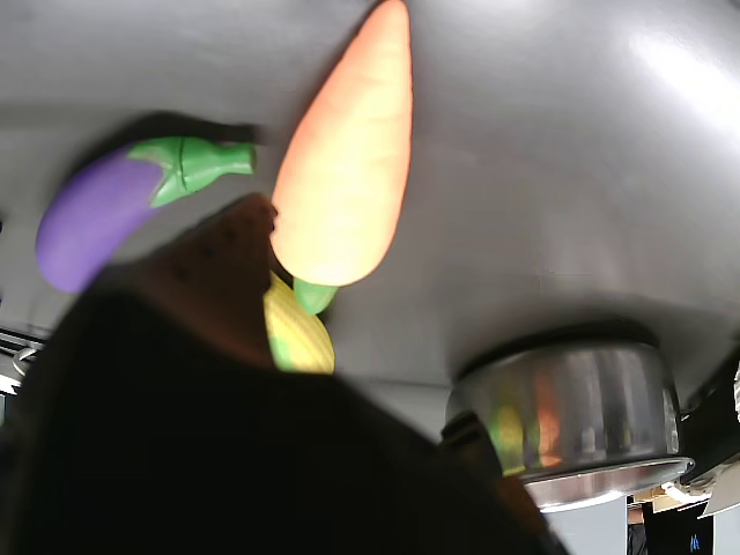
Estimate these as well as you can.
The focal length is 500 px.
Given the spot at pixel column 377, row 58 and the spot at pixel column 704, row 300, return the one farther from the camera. The spot at pixel column 704, row 300
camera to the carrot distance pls 15.8 centimetres
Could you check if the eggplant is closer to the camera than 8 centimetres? No
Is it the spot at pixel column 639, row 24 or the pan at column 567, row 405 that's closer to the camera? The spot at pixel column 639, row 24
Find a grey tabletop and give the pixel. column 554, row 197
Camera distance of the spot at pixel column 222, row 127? 17.9 centimetres
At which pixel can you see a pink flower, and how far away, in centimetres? I don't see the pink flower anywhere in the frame.
